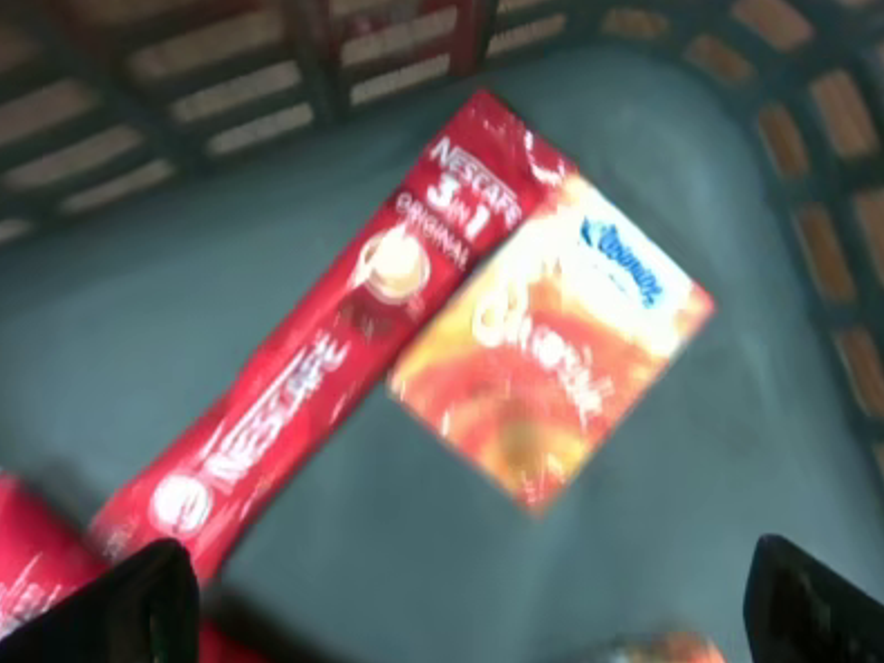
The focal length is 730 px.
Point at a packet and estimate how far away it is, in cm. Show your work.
Position in the image: (488, 171)
Edges: (291, 314), (371, 386)
Apparent size = sqrt((371 - 291)^2 + (386 - 314)^2) = 108 px
True size ≈ 2.9 cm
Distance from the camera = focal length * true size / apparent size = 730 * 2.9 / 108 = 19.6 cm
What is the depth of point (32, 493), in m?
0.191
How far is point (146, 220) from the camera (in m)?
0.193
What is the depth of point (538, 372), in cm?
20.6
